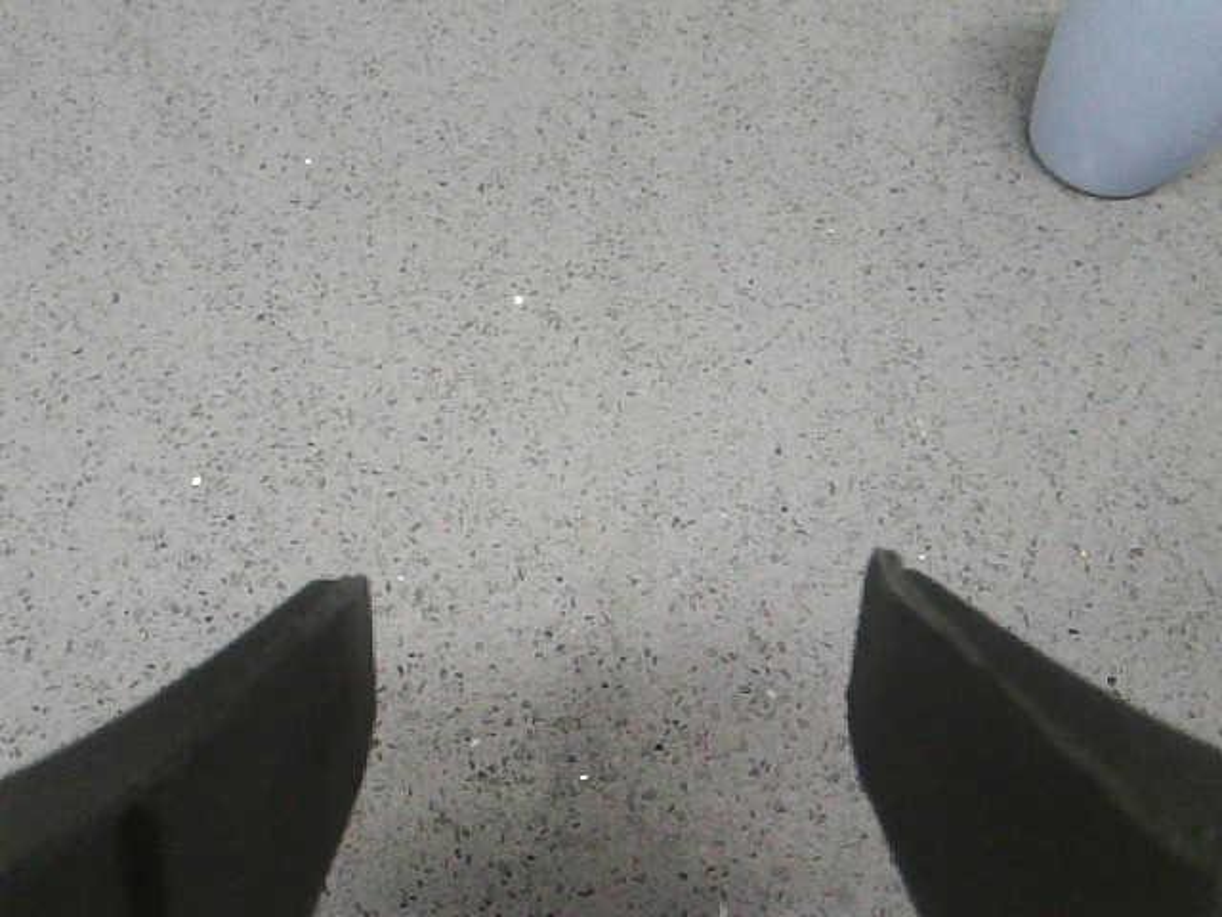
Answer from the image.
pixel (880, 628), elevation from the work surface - 15.8 cm
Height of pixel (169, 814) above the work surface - 18.6 cm
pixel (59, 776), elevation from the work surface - 18.8 cm
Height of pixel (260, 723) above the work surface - 17.4 cm
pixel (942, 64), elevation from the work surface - 0.0 cm
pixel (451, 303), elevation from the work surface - 0.0 cm
